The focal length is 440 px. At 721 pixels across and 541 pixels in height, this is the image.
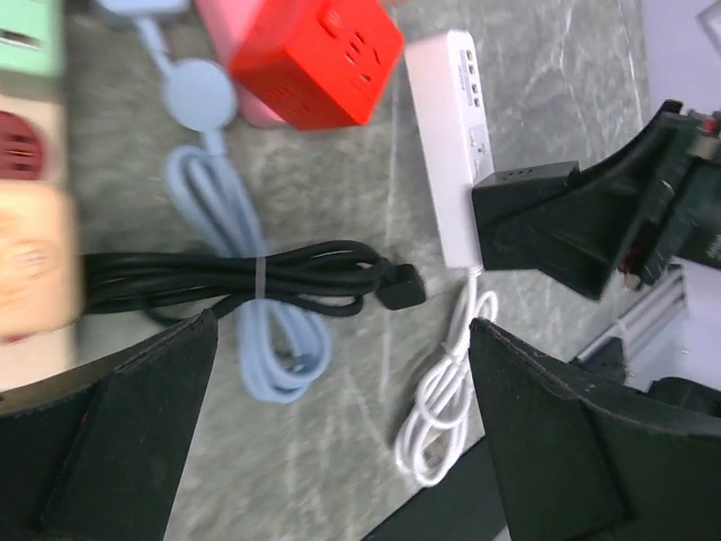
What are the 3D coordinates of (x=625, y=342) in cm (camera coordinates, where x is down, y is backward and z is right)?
(9.1, -57.8, 35.3)

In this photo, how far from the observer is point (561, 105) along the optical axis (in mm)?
459

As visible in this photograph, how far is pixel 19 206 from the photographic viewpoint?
0.15 m

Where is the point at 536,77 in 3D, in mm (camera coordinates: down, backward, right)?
(-194, -433, 176)

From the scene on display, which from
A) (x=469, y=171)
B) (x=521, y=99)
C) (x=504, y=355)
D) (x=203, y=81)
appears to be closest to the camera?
(x=504, y=355)

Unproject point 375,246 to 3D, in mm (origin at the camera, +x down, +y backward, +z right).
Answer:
(-21, -348, 13)

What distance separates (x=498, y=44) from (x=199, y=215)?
31.9 cm

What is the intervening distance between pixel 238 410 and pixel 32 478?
0.803 ft

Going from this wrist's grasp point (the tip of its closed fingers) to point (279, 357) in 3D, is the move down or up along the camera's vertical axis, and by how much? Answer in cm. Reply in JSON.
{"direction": "down", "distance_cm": 4.2}

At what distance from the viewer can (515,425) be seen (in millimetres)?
106

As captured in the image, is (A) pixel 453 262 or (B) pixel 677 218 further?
(A) pixel 453 262

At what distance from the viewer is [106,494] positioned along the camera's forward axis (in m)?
0.09

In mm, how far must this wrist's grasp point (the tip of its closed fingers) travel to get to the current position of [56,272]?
109

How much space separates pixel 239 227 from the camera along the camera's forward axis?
10.37 inches

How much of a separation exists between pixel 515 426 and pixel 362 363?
25.2 cm

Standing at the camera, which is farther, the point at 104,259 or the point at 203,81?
the point at 203,81

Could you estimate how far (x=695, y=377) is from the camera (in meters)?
0.69

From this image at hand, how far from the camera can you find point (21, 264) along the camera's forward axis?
0.16m

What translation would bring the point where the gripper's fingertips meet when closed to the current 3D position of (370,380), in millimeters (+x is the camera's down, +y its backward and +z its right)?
(69, -209, 15)

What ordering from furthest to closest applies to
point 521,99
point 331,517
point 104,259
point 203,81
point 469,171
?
point 521,99
point 331,517
point 469,171
point 203,81
point 104,259

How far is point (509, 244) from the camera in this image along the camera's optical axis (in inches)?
10.97

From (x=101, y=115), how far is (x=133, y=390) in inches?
8.11

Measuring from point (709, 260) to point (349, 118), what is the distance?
0.21 m

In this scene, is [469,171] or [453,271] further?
[453,271]

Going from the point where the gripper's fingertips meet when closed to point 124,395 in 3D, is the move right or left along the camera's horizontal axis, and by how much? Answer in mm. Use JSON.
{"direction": "left", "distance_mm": 43}

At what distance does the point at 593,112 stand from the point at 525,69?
124 millimetres

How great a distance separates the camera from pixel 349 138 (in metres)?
0.33
